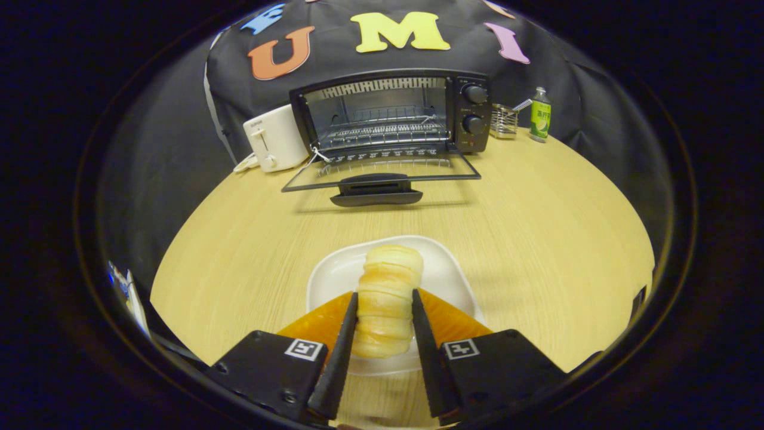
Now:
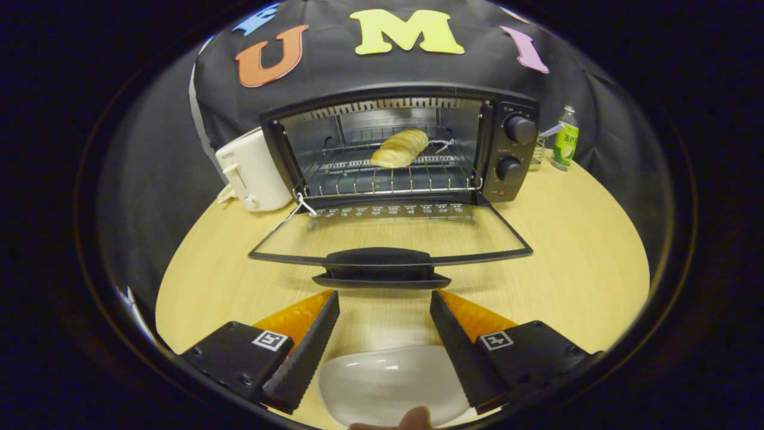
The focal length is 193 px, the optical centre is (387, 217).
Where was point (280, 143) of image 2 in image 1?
[303, 111]
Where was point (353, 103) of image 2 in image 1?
[354, 84]
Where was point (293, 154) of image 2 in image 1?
[312, 120]
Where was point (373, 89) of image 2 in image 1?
[369, 73]
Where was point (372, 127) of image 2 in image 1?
[371, 109]
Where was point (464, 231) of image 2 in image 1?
[440, 169]
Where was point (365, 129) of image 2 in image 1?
[365, 111]
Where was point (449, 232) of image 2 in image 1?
[429, 170]
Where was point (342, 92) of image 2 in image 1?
[346, 76]
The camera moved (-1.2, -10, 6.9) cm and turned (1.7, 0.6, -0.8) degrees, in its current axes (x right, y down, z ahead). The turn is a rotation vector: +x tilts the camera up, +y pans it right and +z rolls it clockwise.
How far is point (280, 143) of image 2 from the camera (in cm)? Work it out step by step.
Match in image 1: (303, 111)
Lens distortion: too large to triangulate
Depth: about 19.9 cm
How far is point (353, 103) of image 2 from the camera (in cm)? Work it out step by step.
Match in image 1: (354, 84)
Lens distortion: too large to triangulate
Depth: about 16.8 cm
